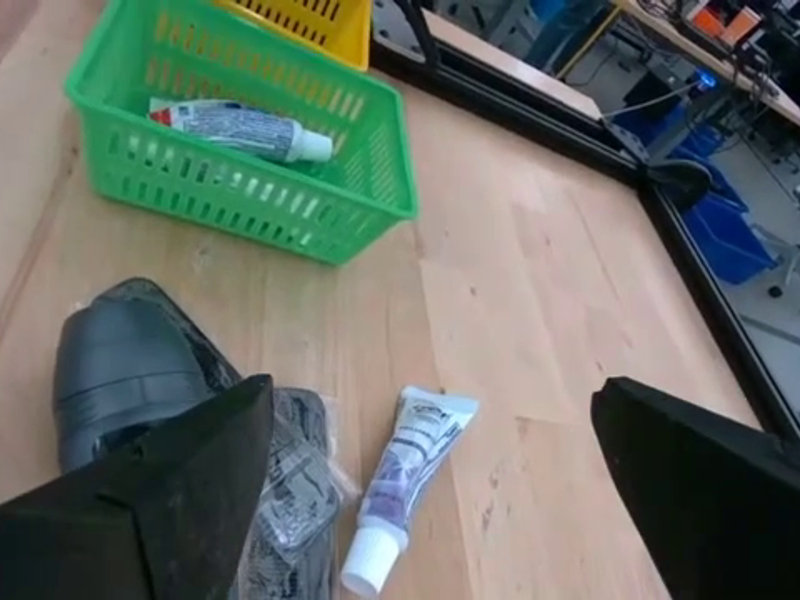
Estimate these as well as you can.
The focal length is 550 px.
Operator: Horizontal alignment with the grey tube seen at <127, 359> requires moving which way, left or right?
Robot: left
Operator: to point at the white tube seen at <404, 469> how must the gripper move in left right and up down
I need it in centimetres. Use signs: + is left and up.
Robot: [+0.1, -7.9]
Operator: Distance the end effector must still advance to come level with the grey tube seen at <127, 359>? I need it in centimetres.
Robot: 5.5
Operator: Measured only along the gripper's pointing direction, how far away from the fingertips is the white tube seen at <404, 469>? I need it in centimetres.
Robot: 8.3
